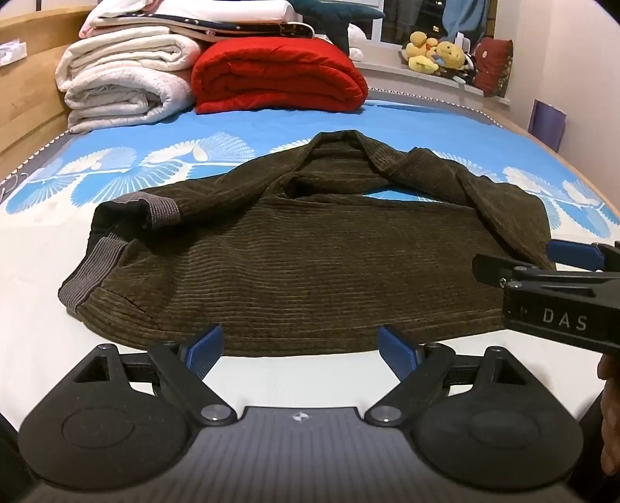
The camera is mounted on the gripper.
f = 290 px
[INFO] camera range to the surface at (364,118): 84.0 centimeters
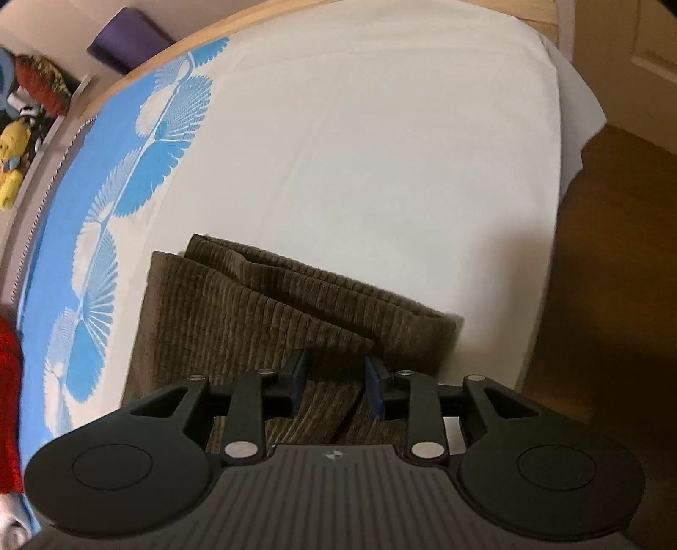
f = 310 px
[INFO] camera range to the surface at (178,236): 29.8 centimeters
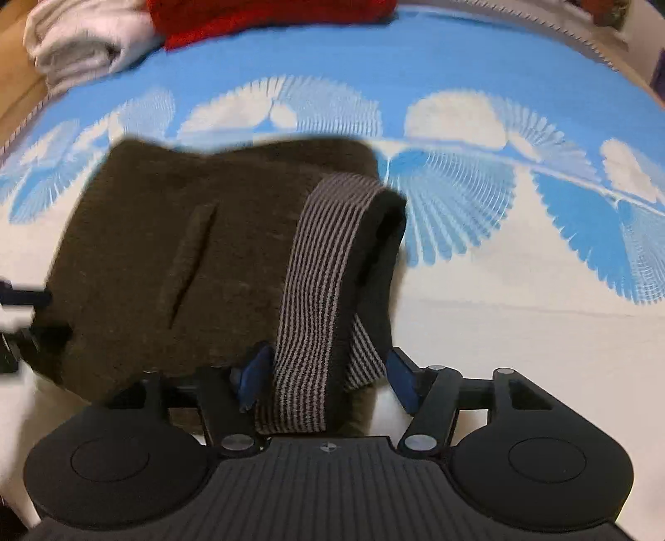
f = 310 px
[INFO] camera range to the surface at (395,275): 23.8 centimeters
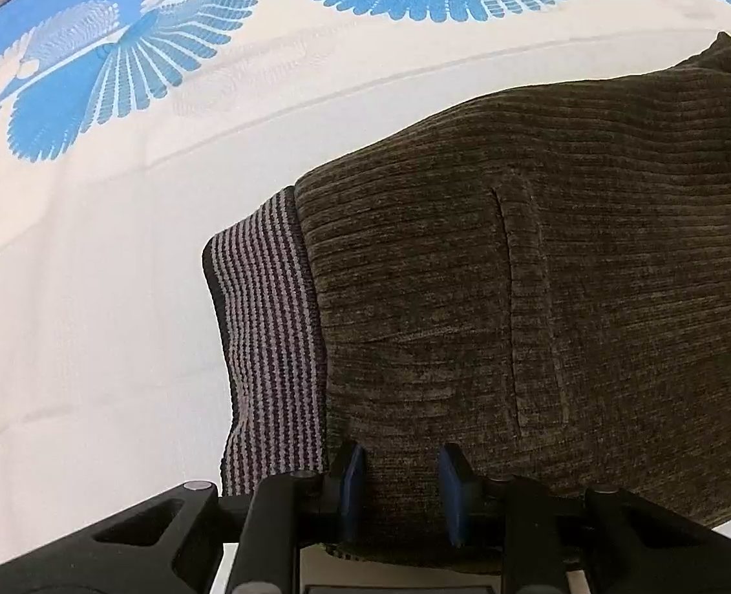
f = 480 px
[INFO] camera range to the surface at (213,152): 26.3 centimeters
